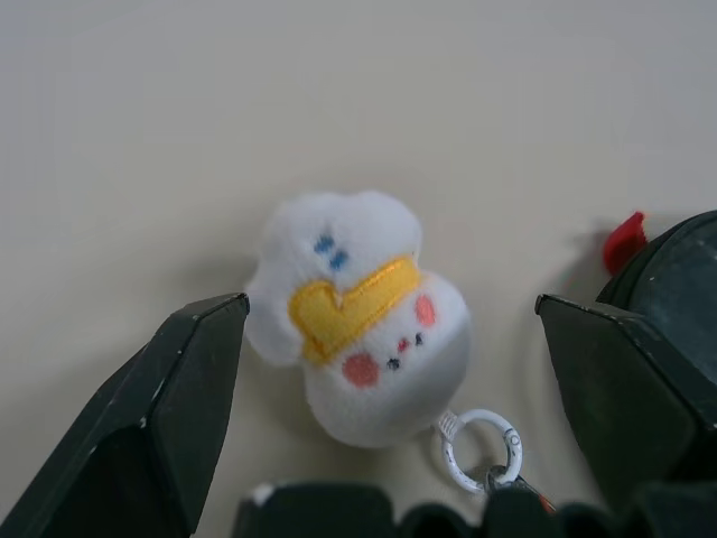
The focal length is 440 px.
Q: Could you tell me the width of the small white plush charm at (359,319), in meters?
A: 0.047
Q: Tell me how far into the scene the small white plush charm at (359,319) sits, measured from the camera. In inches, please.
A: 4.2
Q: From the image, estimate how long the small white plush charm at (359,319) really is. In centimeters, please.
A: 6.8
